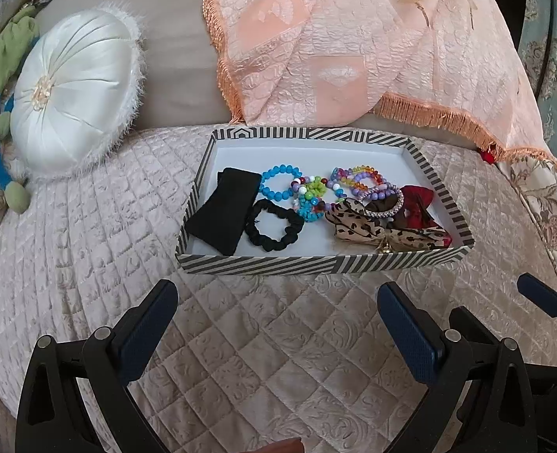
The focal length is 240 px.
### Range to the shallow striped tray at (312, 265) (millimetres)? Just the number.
214

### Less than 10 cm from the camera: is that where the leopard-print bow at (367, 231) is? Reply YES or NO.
NO.

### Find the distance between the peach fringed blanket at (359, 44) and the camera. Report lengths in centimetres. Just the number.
32.1

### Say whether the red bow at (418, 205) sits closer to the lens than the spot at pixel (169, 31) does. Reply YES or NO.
YES.

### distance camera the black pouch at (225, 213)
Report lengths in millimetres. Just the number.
239

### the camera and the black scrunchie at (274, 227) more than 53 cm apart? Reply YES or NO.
NO.

